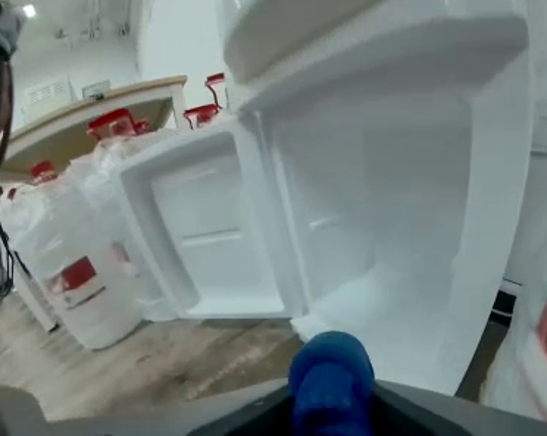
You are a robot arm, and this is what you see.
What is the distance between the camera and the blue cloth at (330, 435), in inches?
The blue cloth at (330, 435) sits about 2.1 in away.
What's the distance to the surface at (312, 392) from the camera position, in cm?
6.6 cm, roughly.
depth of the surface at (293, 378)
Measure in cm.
8.3 cm from the camera.
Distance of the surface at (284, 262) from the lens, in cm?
35.8 cm or so.
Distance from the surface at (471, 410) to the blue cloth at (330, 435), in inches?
~2.1 in
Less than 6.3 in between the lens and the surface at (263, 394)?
Yes.
